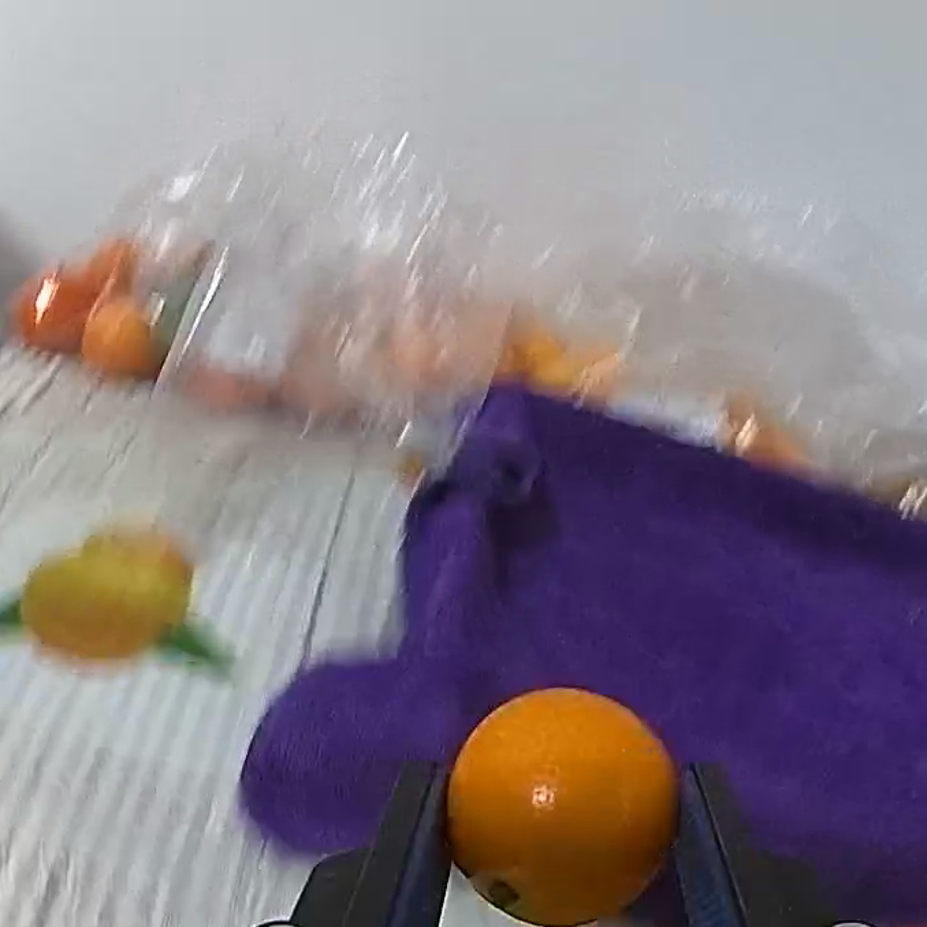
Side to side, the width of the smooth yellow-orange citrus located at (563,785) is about 31 mm.
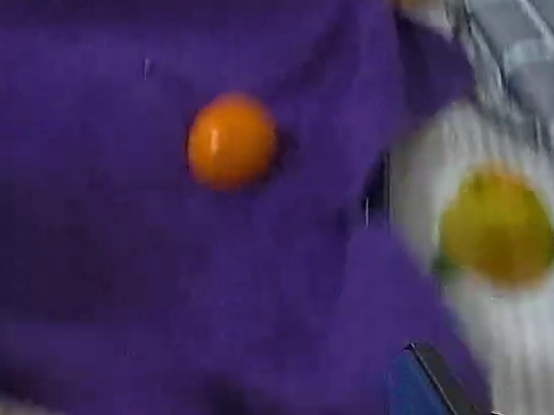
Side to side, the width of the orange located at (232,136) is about 33 mm.
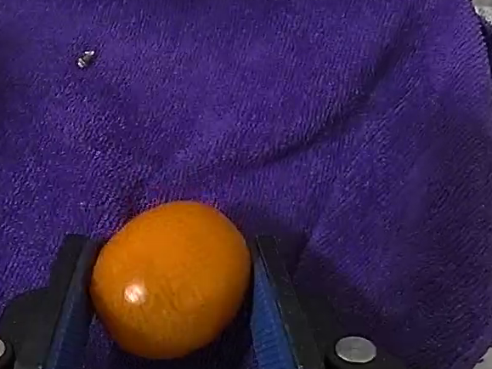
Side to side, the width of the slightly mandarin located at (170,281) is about 34 mm.
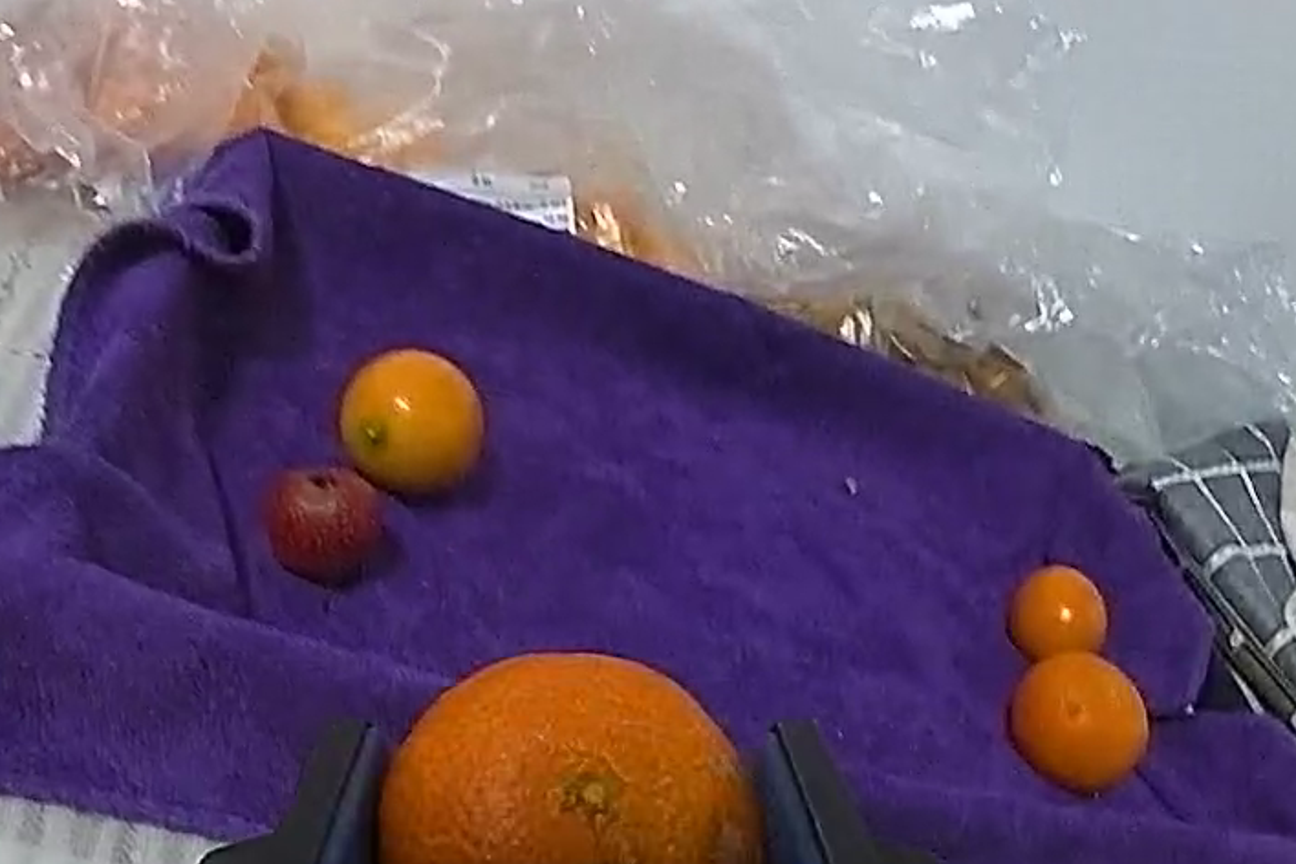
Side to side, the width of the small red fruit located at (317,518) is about 24 mm.
